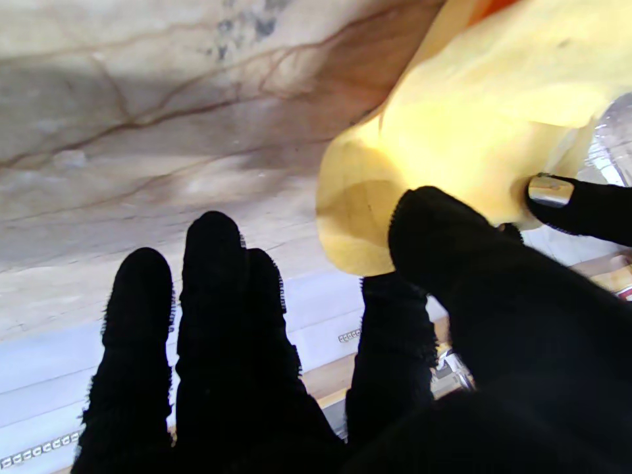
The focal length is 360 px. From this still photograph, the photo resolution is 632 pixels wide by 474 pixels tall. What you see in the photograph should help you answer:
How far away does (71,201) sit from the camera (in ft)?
0.34

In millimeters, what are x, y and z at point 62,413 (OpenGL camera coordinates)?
(-227, -158, -300)

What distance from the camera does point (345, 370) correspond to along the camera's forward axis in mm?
448

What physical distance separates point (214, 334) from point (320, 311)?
0.39 metres

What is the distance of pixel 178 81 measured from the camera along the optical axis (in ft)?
0.24

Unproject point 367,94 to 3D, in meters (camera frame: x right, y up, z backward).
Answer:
(0.014, 0.040, -0.103)

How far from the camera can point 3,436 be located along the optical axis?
27.3cm

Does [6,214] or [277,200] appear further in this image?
[277,200]

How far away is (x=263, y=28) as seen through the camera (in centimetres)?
6.8

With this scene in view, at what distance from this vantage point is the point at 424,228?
0.08 m

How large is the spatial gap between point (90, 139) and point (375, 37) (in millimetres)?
70

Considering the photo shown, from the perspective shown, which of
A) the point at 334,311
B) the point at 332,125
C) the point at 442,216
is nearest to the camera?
the point at 442,216

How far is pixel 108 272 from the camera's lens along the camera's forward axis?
187mm

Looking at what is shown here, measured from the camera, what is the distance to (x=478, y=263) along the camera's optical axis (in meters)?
0.07

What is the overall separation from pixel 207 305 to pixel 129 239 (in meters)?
0.08

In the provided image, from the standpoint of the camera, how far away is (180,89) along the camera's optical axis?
0.251 ft

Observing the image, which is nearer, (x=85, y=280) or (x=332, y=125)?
(x=332, y=125)

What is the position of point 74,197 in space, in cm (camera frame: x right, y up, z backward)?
(-7.4, 1.2, -10.3)

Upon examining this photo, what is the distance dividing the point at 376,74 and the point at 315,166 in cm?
4.9

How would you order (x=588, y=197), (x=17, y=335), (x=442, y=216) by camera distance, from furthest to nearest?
(x=17, y=335)
(x=588, y=197)
(x=442, y=216)

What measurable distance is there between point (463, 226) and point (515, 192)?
0.336ft

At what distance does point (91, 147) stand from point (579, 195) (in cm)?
17.5

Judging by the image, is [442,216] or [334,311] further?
[334,311]
